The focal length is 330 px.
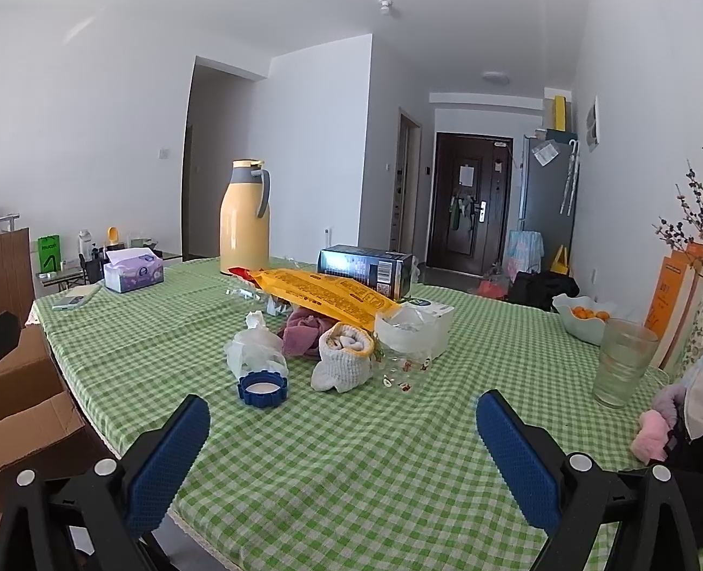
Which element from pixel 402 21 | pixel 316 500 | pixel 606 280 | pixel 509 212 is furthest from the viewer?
pixel 509 212

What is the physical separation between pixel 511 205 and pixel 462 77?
6.448 ft

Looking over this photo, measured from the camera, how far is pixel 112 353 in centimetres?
37.4

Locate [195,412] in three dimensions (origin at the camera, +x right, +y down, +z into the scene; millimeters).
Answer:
(-50, 41, 93)

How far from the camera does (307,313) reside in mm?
456

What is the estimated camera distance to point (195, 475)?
216 mm

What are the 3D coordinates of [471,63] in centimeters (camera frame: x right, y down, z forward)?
(136.8, -254.2, 299.7)

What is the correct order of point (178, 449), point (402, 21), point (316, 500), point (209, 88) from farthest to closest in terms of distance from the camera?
1. point (209, 88)
2. point (402, 21)
3. point (316, 500)
4. point (178, 449)

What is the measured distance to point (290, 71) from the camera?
10.477 ft

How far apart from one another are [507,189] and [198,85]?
15.706 ft

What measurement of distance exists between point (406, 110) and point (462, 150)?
52.75 inches

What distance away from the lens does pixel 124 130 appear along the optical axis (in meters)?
2.120

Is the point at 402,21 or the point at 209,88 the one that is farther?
the point at 209,88

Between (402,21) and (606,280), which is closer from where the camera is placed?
(606,280)

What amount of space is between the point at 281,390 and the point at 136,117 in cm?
303.3

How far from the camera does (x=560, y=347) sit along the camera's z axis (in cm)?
52.1

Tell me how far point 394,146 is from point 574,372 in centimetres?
356.6

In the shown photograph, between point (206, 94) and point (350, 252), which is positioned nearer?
point (350, 252)

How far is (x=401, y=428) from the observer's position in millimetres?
298

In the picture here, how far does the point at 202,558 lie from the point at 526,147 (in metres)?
3.616

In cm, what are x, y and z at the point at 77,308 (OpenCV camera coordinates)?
(-56.7, 4.1, 51.6)

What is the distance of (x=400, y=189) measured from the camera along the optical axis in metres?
4.074

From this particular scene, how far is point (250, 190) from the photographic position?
2.689 ft
